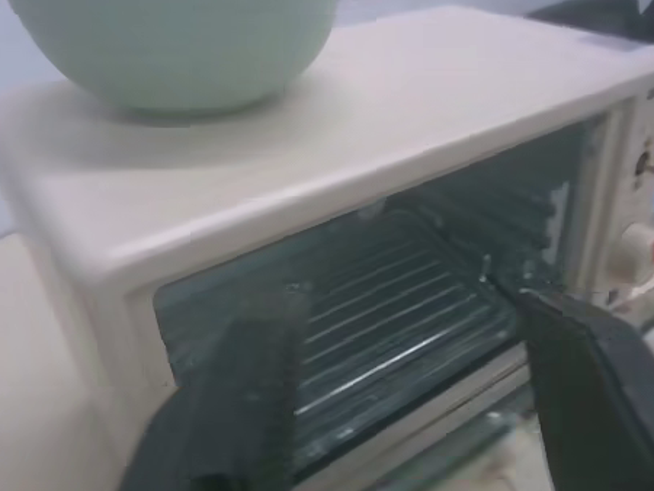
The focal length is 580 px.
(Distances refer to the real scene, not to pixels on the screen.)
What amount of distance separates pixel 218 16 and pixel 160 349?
4.34 inches

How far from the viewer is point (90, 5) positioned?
20.2cm

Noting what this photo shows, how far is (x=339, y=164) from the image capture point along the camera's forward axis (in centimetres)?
19.6

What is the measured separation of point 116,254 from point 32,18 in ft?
0.376

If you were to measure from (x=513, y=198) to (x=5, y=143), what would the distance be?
0.280m

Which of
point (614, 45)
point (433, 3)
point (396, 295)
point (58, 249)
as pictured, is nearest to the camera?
point (58, 249)

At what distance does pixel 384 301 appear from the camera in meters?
0.384

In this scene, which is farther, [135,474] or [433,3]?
[433,3]

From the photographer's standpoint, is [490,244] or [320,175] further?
[490,244]

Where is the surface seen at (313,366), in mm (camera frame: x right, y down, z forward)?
(-8, 71, 335)

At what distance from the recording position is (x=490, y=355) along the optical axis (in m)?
0.332

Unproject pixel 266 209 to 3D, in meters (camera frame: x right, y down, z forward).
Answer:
(-0.018, -0.011, 0.175)

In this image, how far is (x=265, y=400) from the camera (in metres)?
0.067

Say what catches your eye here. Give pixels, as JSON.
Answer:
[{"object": "wire rack", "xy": [391, 315]}]

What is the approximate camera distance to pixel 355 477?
0.874ft

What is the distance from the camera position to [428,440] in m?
0.282

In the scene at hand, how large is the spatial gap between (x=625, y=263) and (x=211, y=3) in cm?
25.9

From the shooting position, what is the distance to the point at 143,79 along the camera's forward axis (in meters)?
0.223
